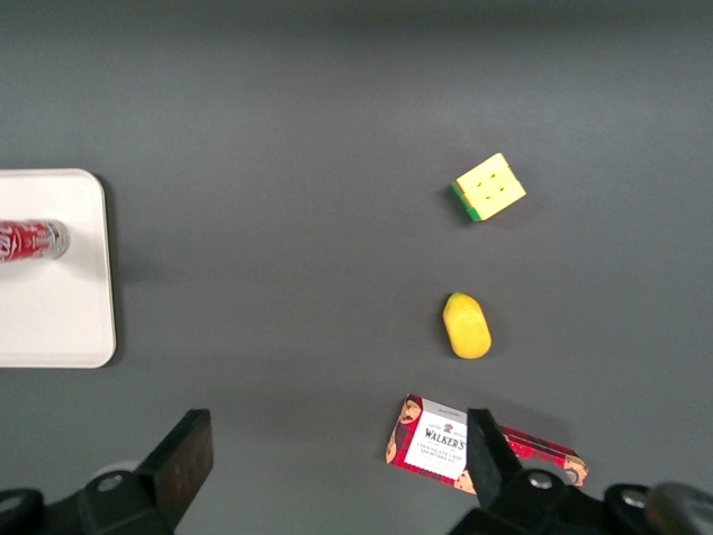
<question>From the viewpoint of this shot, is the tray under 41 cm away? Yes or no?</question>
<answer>No</answer>
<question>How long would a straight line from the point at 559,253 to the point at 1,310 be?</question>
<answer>About 75.3 cm</answer>
